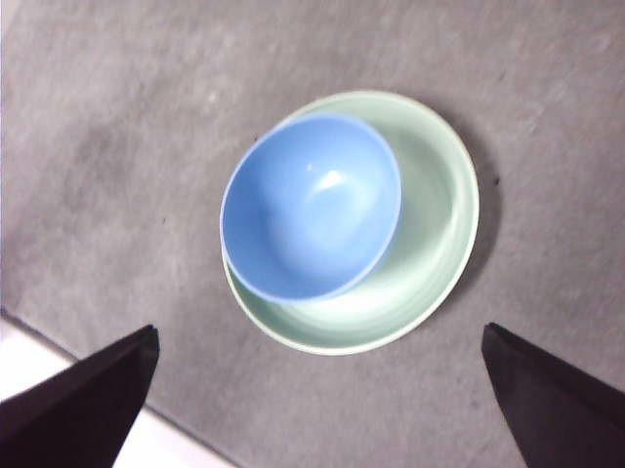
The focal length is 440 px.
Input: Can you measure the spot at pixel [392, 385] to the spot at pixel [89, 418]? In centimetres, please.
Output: My estimate is 23.4 centimetres.
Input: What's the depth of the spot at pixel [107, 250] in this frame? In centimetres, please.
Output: 44.7 centimetres.
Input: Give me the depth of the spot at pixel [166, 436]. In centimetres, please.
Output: The camera is 36.0 centimetres from the spot at pixel [166, 436].
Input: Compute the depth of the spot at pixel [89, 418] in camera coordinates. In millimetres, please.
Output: Its depth is about 92 millimetres.
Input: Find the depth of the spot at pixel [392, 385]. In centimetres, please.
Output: The spot at pixel [392, 385] sits about 29.6 centimetres away.
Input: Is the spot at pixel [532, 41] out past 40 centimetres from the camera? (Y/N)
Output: N
